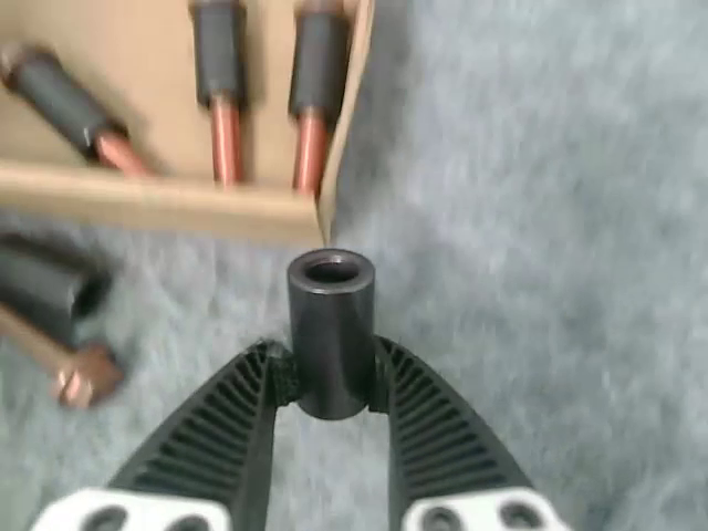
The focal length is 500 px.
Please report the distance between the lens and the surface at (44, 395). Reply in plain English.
It's about 6.4 inches away.
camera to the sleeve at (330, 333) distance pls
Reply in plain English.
Roughly 4.2 inches.
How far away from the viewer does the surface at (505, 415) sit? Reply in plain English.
6.3 inches.
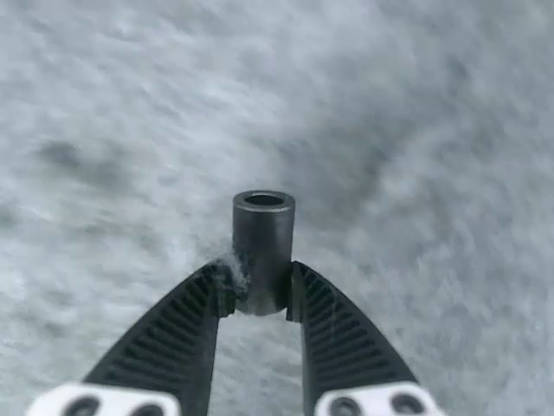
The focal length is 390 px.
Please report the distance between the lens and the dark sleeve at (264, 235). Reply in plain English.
It's about 4.3 inches away.
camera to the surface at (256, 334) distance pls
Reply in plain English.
Roughly 6.5 inches.
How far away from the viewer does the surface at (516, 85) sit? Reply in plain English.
5.5 inches.
